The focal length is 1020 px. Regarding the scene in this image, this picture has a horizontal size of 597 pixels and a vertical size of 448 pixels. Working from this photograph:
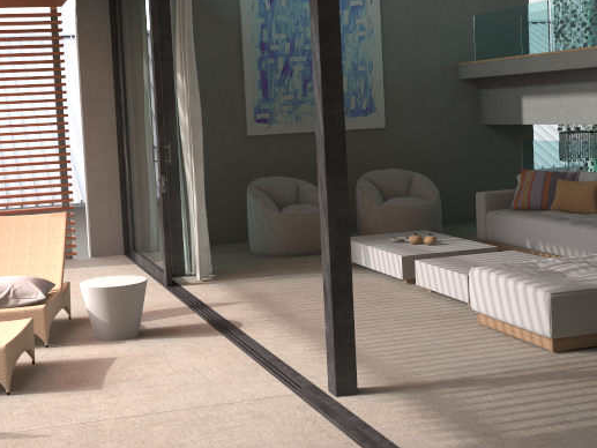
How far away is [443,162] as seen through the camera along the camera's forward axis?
41.3 ft

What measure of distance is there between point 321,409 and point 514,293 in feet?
5.81

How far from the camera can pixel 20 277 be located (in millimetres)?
7186

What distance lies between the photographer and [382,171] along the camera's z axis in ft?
37.5

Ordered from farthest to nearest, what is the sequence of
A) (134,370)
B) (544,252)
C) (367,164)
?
(367,164) → (544,252) → (134,370)

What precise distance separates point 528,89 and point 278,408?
7.25 metres

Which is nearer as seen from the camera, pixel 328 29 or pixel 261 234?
pixel 328 29

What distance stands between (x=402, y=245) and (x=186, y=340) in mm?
2830

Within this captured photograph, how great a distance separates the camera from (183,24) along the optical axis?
9162 millimetres

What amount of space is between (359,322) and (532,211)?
3494 millimetres

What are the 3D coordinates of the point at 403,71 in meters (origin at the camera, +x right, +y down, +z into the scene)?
(1.27, -1.85, 12.30)

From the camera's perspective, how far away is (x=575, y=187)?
32.3 feet

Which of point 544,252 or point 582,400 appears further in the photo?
point 544,252

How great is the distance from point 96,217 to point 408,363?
605 centimetres

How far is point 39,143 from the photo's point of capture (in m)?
15.4

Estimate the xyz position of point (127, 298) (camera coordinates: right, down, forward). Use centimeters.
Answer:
(-118, 51, 703)

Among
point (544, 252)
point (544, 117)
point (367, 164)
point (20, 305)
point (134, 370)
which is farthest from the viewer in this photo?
point (367, 164)

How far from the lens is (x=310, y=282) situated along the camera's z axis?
29.4 feet

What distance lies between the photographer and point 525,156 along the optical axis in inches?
502

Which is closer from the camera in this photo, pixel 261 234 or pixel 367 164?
pixel 261 234

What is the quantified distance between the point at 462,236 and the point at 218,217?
109 inches

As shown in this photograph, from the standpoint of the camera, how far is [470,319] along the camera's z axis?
7.18m

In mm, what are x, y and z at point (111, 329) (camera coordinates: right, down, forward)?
(-1295, 729, 7064)
